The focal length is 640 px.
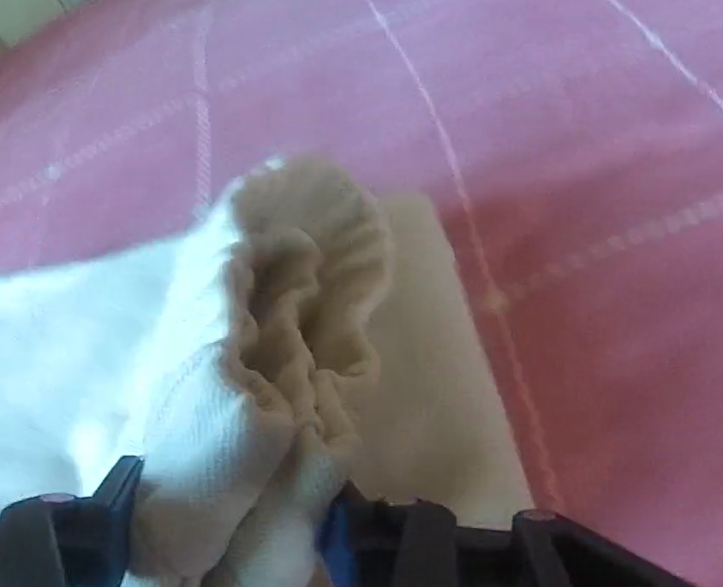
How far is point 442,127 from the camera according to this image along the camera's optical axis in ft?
1.17

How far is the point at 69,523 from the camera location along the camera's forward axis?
0.09 meters

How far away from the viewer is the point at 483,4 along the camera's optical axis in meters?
0.44

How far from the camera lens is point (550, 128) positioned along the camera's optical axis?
321 mm

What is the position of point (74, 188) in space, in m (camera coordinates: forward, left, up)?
(0.483, 0.231, 0.089)

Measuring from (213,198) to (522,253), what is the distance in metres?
0.21

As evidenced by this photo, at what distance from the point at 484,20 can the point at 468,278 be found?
0.24 m

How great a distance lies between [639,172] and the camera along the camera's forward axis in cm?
27.6

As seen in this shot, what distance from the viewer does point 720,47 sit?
0.32 metres

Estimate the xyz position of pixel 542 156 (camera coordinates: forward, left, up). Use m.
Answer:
(0.309, -0.092, 0.068)

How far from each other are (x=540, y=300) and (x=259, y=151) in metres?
0.23

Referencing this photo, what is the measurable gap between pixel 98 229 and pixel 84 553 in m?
0.38

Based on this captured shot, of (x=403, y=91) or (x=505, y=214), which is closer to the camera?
(x=505, y=214)

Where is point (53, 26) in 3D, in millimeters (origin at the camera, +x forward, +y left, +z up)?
(1155, 618, 575)

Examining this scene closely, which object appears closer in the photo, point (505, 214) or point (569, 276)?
point (569, 276)

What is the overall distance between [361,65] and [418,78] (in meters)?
0.06

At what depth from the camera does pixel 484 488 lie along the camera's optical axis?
172 mm

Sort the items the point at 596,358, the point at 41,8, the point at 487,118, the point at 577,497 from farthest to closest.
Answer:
the point at 41,8 > the point at 487,118 > the point at 596,358 > the point at 577,497

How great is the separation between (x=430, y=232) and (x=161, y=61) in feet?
1.46

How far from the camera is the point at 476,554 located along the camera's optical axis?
3.65 inches

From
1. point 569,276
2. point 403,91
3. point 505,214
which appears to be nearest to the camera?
point 569,276

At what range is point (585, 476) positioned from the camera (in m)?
0.19

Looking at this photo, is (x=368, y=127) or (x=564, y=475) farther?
(x=368, y=127)
